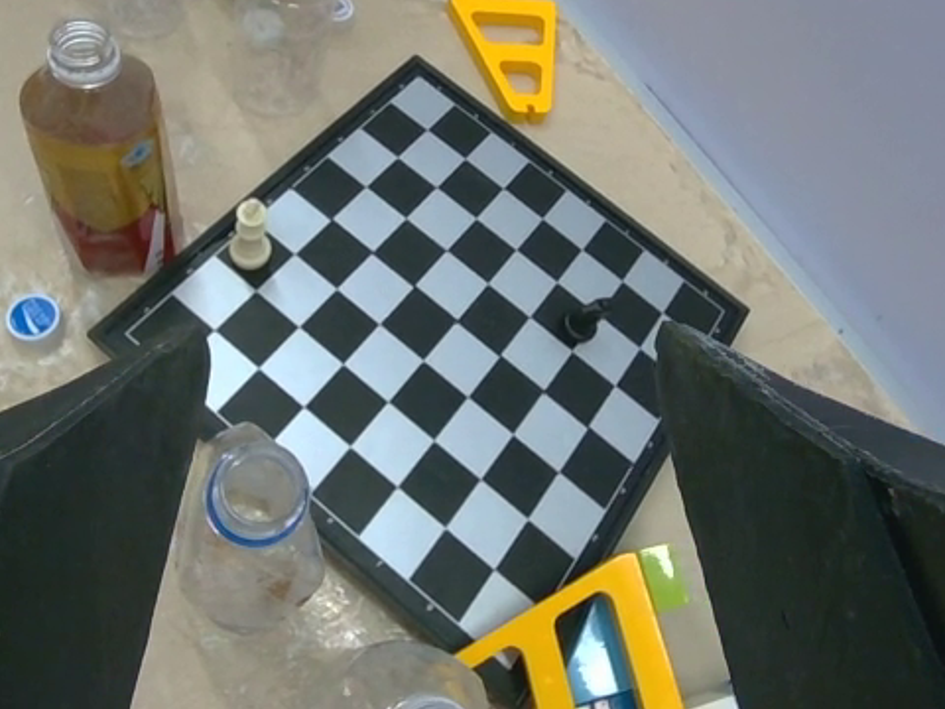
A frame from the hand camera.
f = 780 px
If something were placed exactly halfway between the yellow triangle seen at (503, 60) and the amber-brown bottle seen at (91, 111), would it appear to the right of the yellow triangle?
=> no
If the amber-brown bottle seen at (91, 111) were nudged slightly to the left from the camera's view, would the amber-brown bottle seen at (91, 111) and the yellow triangle end up closer together or further apart?
=> further apart
Would an on-camera flash light the yellow triangle less strongly than the amber-brown bottle seen at (91, 111)?
=> yes
In a nearest-first ordering of the yellow triangle and the amber-brown bottle seen at (91, 111) by distance from the camera, would placing the amber-brown bottle seen at (91, 111) first be wrong or correct?
=> correct
